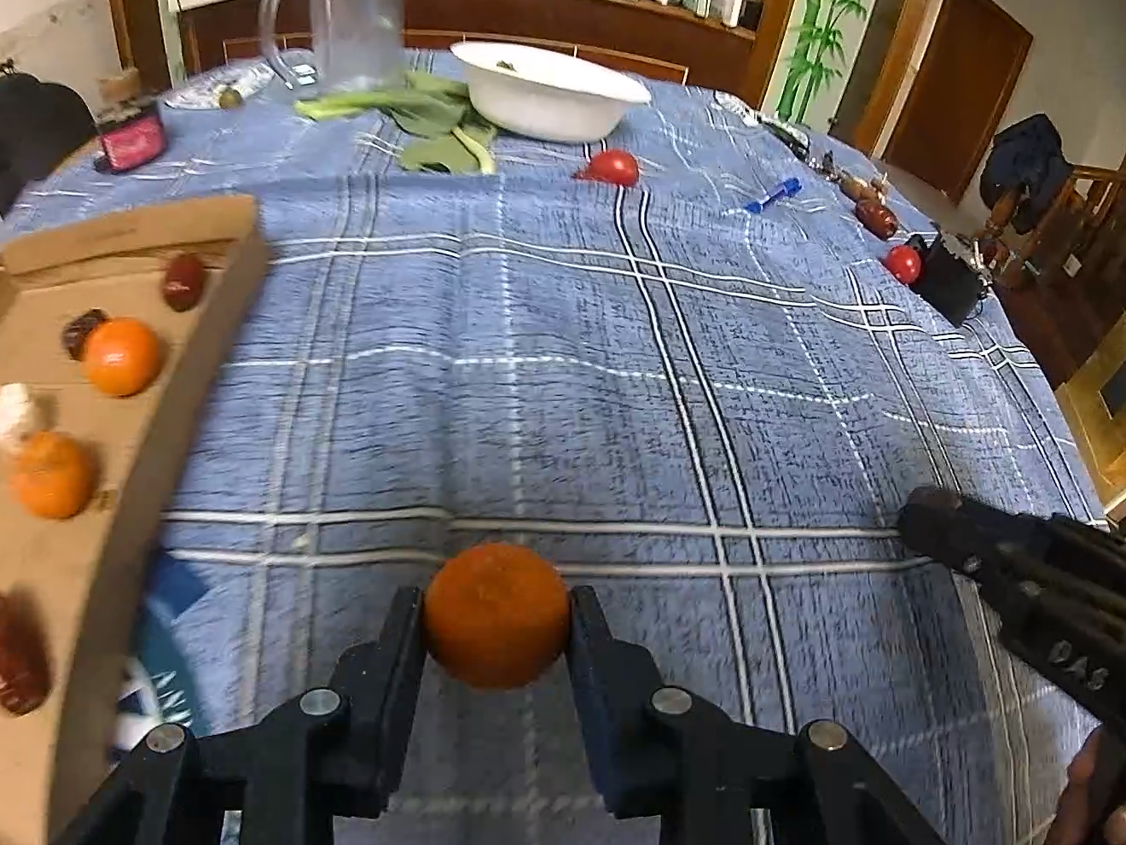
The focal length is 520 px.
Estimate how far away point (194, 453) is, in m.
0.171
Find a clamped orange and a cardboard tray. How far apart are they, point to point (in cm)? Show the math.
Clamped orange: pixel (496, 626), depth ~ 10.1 cm
Cardboard tray: pixel (72, 573), depth ~ 13.6 cm
Difference across the image ~ 14.8 cm
Depth difference = 13.6 - 10.1 = 3.5 cm
Straight-line distance = sqrt(difference across the image**2 + depth difference**2) = sqrt(14.8**2 + 3.5**2) = 15.2 cm
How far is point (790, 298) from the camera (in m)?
0.255
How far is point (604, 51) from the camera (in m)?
0.689
